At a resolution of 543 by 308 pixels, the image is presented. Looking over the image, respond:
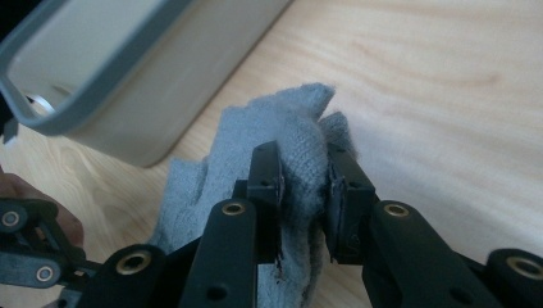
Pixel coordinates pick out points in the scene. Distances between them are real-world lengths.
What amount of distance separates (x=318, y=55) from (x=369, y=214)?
0.180 metres

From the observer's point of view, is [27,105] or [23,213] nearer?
[23,213]

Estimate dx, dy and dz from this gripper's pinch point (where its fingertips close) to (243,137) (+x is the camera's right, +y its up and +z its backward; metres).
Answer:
(-0.020, 0.015, -0.003)

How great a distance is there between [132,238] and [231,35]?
0.180 m

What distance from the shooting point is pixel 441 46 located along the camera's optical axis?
186 mm

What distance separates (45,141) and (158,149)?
8.08 inches

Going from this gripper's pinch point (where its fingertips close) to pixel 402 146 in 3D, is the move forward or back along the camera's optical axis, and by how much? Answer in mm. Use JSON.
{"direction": "forward", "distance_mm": 54}

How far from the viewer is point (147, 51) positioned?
0.182 meters

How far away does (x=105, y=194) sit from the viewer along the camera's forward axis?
248mm

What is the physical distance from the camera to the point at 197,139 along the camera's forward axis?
23.4 centimetres

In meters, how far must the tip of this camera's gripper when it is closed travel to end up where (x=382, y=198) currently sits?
0.073

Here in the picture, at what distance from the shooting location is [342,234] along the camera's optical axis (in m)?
0.077

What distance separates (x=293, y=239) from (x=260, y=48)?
0.686ft

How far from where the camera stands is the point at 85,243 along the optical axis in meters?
0.232

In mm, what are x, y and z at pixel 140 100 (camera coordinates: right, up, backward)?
(-92, 38, -196)

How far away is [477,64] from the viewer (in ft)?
0.560

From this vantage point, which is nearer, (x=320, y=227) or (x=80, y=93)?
(x=320, y=227)

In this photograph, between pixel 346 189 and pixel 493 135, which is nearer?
pixel 346 189

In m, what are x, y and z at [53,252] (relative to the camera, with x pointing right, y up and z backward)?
(-0.067, -0.030, -0.085)

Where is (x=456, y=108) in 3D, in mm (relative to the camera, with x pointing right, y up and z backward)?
(111, 27, -164)

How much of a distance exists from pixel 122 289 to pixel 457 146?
0.170m

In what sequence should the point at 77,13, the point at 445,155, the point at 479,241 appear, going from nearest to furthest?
the point at 479,241 → the point at 445,155 → the point at 77,13

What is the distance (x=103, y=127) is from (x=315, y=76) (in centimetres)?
15.7

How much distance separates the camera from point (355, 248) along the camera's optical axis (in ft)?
0.253

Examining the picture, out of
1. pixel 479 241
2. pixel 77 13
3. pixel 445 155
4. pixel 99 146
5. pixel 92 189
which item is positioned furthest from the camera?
pixel 77 13

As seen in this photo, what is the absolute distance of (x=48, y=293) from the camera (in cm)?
21.9

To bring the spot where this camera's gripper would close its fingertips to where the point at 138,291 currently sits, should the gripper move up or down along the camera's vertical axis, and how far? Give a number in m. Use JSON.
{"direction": "down", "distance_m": 0.017}
